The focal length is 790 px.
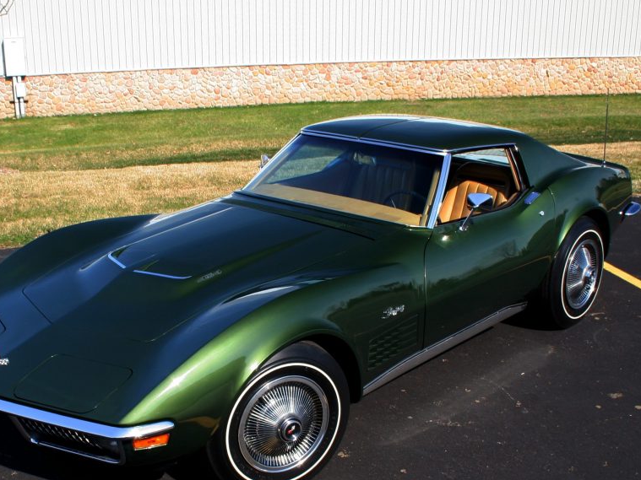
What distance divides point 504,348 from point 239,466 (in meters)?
2.37

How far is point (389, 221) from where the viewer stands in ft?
15.0

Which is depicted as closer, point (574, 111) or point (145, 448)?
point (145, 448)

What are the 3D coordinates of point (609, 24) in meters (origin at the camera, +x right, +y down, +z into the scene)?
(8.60, -6.41, 23.86)

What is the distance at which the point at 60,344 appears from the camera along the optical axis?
3.50 m

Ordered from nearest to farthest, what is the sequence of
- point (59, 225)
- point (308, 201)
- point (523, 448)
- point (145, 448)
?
point (145, 448) → point (523, 448) → point (308, 201) → point (59, 225)

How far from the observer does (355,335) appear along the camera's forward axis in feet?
12.5

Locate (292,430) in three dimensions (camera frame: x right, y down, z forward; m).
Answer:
(-0.13, 0.86, 3.54)

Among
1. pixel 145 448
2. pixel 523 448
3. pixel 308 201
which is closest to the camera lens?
pixel 145 448

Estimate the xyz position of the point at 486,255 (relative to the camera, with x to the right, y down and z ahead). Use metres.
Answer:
(0.97, 0.09, 4.63)

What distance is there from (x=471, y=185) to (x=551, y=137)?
37.9ft

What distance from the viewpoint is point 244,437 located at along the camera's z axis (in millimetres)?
3422

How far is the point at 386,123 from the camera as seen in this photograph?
5.31 m

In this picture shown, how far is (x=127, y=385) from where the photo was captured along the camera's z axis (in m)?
3.19

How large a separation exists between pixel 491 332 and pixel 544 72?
65.4ft

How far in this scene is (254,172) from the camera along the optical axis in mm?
11067

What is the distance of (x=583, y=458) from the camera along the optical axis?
3.92 m

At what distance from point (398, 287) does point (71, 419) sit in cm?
177

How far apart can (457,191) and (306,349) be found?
1917 millimetres

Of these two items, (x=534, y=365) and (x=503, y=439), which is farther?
(x=534, y=365)

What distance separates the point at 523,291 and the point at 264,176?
1.84 meters

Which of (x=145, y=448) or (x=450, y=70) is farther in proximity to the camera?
(x=450, y=70)

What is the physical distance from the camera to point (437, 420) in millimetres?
4274
